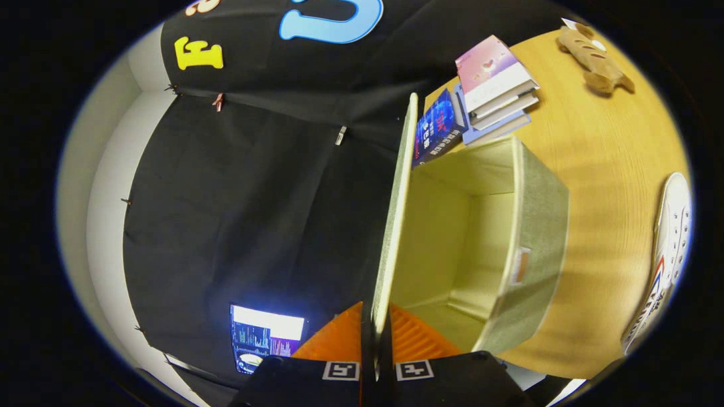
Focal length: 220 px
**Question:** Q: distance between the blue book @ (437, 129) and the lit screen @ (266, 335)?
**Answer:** 1.104 m

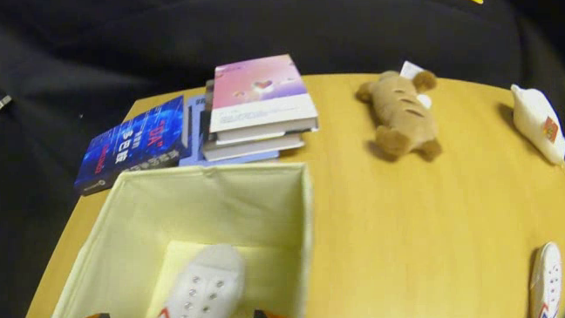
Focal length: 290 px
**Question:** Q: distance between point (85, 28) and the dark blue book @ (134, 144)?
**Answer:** 0.457 m

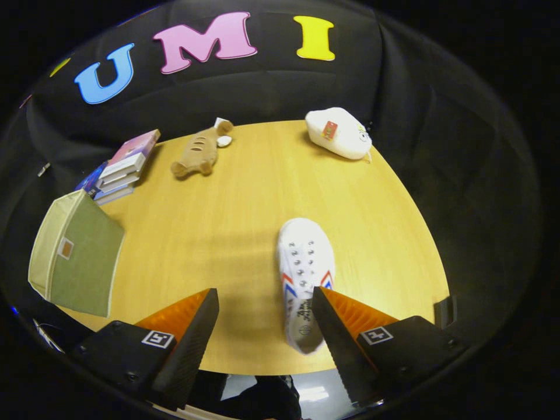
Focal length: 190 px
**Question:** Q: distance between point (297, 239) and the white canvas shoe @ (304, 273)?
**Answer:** 0.063 m

